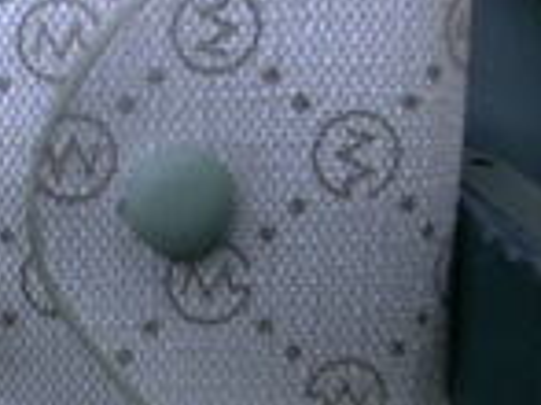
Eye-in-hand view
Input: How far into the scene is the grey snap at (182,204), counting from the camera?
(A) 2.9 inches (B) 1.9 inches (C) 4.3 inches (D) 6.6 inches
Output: A
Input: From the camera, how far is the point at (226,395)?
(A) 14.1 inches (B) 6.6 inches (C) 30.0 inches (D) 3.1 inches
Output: D
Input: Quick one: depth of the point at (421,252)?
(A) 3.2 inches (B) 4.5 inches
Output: A
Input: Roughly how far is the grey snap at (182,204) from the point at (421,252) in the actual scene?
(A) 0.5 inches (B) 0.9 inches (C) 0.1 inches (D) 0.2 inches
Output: B
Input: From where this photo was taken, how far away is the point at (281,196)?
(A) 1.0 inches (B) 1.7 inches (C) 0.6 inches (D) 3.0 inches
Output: D
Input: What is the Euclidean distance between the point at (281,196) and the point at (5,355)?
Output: 1.2 inches
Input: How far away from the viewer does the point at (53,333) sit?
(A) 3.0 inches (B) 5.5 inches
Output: A
